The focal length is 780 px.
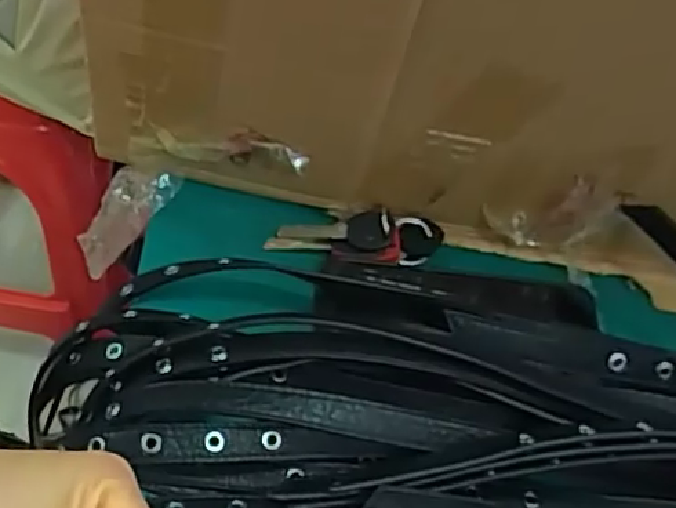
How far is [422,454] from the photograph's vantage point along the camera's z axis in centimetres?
38.6

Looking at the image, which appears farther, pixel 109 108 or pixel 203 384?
pixel 109 108

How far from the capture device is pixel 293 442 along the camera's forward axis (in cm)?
38.1

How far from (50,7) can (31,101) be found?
11.8 cm

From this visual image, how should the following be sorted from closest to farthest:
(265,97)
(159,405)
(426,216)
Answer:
(159,405) < (265,97) < (426,216)

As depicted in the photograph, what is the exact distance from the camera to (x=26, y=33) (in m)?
0.72

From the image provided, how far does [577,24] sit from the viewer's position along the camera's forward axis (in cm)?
38.0

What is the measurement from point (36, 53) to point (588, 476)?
0.61 metres

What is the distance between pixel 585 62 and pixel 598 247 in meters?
0.16

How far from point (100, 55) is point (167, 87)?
1.57 inches

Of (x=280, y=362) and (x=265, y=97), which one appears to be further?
(x=265, y=97)

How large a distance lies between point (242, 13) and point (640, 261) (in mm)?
304

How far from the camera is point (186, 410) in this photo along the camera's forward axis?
36.9 cm

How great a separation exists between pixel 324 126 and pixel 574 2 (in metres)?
0.14

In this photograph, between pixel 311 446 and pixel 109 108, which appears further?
pixel 109 108

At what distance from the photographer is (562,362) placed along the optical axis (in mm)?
426

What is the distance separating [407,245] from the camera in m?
0.49

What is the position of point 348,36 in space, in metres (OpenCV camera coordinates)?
(0.003, -0.102, 0.390)

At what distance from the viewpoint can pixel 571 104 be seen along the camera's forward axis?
41.8 centimetres

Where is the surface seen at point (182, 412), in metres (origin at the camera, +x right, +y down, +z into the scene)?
(-0.076, 0.077, 0.368)

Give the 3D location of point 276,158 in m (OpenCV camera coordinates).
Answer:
(-0.037, -0.055, 0.469)

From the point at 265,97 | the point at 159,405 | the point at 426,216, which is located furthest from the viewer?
the point at 426,216

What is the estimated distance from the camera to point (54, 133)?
88.0 centimetres
